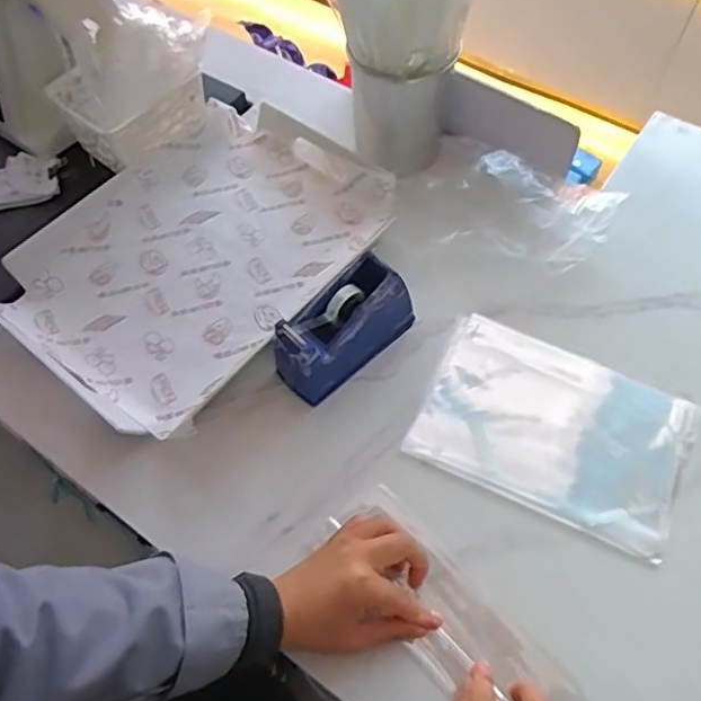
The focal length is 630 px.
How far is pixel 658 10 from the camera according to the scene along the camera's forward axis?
1.680m

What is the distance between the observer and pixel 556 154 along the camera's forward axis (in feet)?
2.313

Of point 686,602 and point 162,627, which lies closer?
point 162,627

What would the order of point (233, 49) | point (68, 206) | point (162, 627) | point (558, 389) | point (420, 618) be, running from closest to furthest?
point (162, 627) < point (420, 618) < point (558, 389) < point (68, 206) < point (233, 49)

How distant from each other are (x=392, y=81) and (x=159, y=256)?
30.2 cm

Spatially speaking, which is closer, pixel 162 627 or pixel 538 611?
pixel 162 627

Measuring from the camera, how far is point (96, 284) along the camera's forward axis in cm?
65.7

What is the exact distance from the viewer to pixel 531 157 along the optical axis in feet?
2.333

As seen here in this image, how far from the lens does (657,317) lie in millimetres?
631

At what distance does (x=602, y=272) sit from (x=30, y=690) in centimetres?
59.5

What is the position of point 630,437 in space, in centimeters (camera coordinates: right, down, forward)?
(25.1, 7.9, 56.4)

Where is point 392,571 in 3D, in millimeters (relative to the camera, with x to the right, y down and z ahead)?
(34, 181, 509)

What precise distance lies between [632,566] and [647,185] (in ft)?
1.373

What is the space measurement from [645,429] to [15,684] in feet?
1.695

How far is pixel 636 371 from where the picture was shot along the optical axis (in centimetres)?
60.7

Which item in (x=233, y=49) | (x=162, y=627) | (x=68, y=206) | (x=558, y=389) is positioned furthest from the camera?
(x=233, y=49)

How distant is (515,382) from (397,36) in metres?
0.337

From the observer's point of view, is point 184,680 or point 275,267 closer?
point 184,680

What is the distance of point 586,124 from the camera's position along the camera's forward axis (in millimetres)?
1555

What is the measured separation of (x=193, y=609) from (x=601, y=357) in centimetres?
43.4

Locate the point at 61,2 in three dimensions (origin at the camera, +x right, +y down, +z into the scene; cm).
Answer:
(-36.2, -43.5, 79.6)

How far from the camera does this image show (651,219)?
67.9cm

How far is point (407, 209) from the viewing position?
68.2 centimetres
